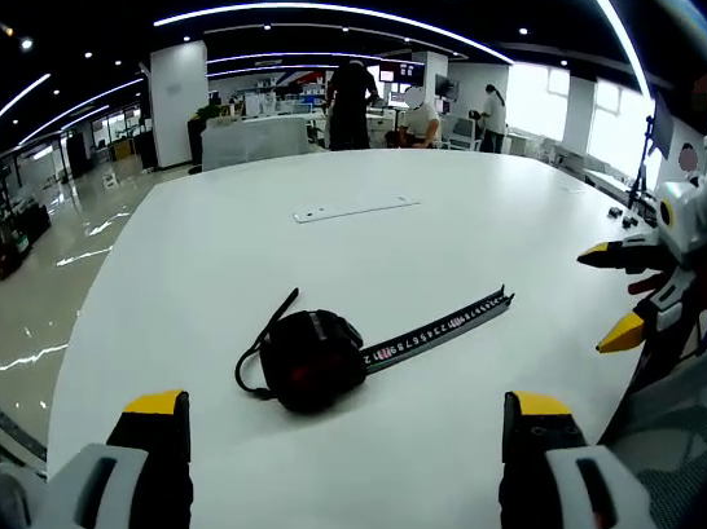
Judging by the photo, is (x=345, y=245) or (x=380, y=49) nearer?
(x=345, y=245)

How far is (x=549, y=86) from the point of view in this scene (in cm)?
363.9

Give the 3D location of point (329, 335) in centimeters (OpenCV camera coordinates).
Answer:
(-1.9, 5.5, 20.6)

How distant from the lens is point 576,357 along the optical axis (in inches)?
10.30

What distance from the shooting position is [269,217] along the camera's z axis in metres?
0.58

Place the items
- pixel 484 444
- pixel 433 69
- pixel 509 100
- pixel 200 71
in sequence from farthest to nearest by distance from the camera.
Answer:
1. pixel 433 69
2. pixel 509 100
3. pixel 200 71
4. pixel 484 444

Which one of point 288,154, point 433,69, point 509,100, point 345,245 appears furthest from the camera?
point 433,69

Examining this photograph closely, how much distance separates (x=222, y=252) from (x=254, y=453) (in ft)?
1.20

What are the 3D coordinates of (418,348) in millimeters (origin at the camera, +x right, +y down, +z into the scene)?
(73, 94, 290)

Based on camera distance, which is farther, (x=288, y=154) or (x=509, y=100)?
(x=509, y=100)

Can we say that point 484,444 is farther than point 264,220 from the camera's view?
No

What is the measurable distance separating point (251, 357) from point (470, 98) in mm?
7483

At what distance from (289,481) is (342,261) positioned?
0.33 meters

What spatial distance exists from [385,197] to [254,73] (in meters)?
7.29

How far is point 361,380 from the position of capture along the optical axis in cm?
24.8

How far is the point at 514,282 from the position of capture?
0.40 m

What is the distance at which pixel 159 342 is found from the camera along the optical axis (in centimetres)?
28.5

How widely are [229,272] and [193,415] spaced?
0.813ft

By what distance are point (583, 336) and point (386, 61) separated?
307.34 inches

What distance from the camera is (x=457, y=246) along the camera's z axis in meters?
0.49

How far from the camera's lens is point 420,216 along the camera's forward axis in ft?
1.93

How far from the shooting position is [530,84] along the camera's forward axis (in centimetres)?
402.9

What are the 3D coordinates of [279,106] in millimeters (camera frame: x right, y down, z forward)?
(-1364, -2933, 4342)
